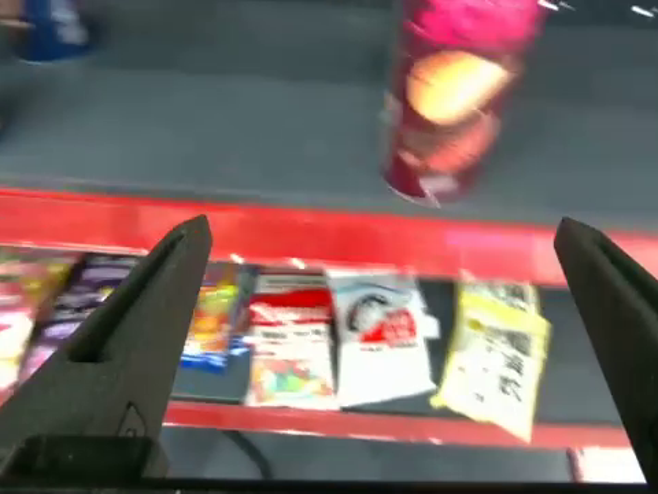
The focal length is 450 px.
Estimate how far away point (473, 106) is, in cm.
24.1
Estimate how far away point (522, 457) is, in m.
0.97
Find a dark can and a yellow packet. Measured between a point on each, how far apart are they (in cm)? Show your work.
Dark can: at (465, 39), depth ≈ 21.6 cm
Yellow packet: at (499, 345), depth ≈ 67.3 cm
Gap across the image ≈ 29.7 cm
Depth gap = 67.3 − 21.6 = 45.7 cm
Straight-line distance = √(gap across the image² + depth gap²) = √(29.7² + 45.7²) = 54.5 cm
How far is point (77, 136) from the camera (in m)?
0.33
